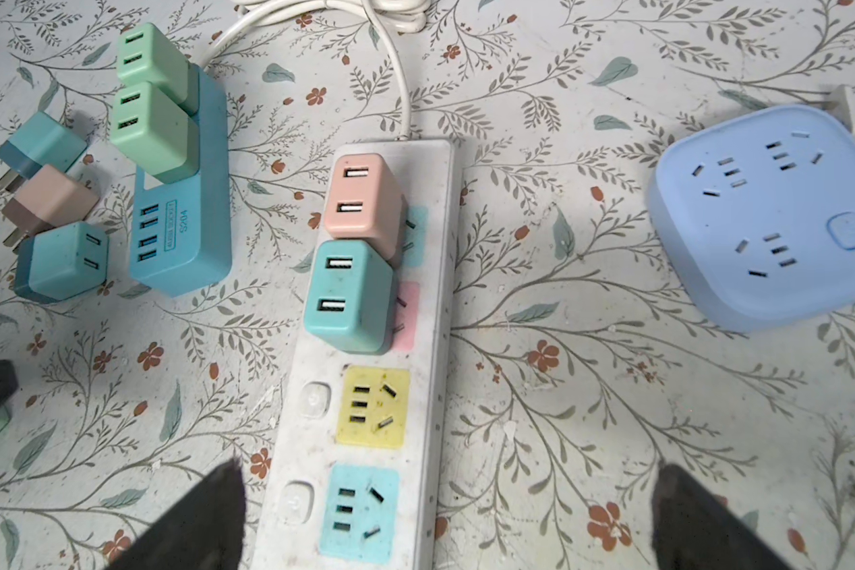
**Would a small leftward step of the gripper, as seen by the wrist camera, shrink its side-to-side gap to the seated plugs?**
yes

**Scrolling through this picture from its lower end, which of the seated plugs or the yellow socket do you come across first?**
the yellow socket

